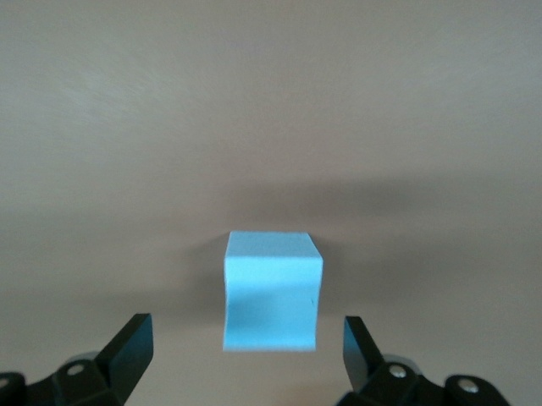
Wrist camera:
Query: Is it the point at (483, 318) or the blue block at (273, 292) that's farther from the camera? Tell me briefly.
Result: Farther: the point at (483, 318)
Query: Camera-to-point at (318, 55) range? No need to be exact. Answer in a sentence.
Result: I'd estimate 0.24 metres.
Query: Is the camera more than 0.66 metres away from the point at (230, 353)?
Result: No.
